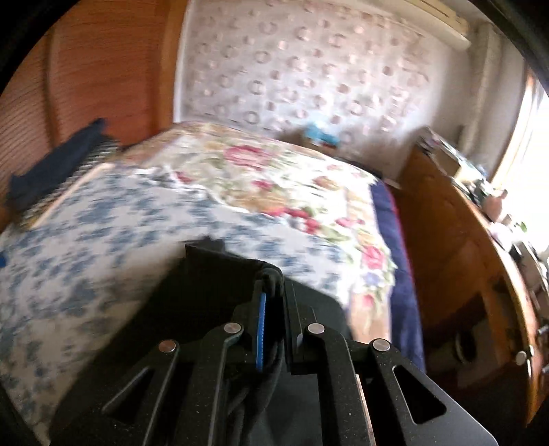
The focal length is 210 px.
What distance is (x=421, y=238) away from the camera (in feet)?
4.061

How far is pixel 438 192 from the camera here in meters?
1.128

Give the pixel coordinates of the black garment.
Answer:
(213,274)

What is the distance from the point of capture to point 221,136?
3.899 ft

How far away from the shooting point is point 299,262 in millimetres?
290

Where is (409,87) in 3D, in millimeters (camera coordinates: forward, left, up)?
(1188, -1139, 1232)

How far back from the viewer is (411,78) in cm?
112.5

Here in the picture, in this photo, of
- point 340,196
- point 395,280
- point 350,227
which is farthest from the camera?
point 340,196

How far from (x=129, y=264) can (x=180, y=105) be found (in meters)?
2.184

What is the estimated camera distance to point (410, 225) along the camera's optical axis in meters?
1.403

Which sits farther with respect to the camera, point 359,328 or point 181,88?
point 181,88

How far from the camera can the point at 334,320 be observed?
0.785 feet

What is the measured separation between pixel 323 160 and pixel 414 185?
2.891ft

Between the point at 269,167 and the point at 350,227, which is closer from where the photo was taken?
the point at 350,227

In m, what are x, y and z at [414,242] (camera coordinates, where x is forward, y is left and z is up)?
(1.310, -1.026, -0.046)

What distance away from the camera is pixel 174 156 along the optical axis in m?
0.931

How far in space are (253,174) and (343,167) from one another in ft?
1.954

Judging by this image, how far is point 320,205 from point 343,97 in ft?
4.046
